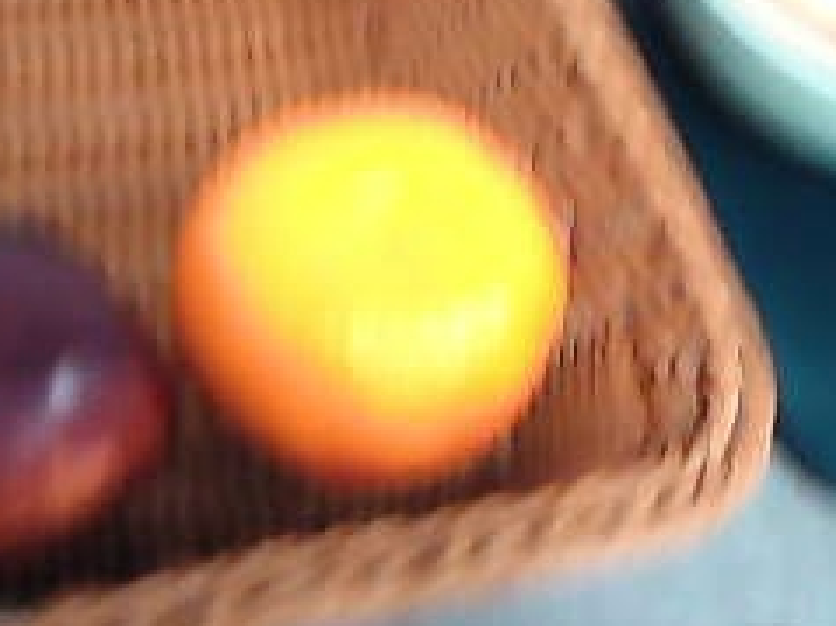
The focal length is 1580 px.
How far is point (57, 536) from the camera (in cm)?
27.8
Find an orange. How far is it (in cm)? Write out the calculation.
Pixel: (372, 274)
Edges: (176, 290), (564, 290)
Apparent size = 564 − 176 = 388 px
Physical size ≈ 7.2 cm
Distance from the camera = focal length × physical size / apparent size = 1580 × 7.2 / 388 = 29.3 cm
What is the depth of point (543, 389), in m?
0.325
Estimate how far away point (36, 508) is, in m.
0.270
